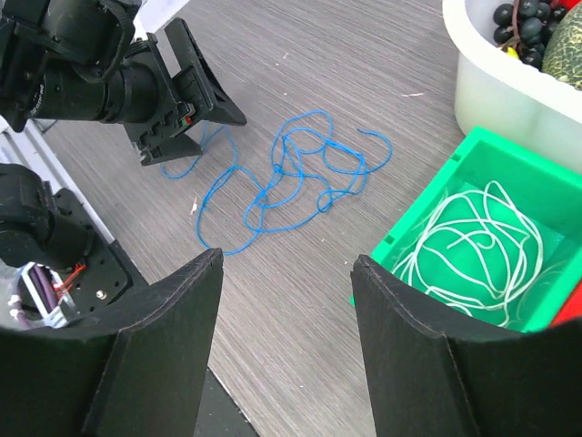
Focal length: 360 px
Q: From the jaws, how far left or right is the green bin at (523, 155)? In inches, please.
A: Right: 7.1 in.
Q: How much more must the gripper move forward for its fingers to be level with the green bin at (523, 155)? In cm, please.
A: 13.1 cm.
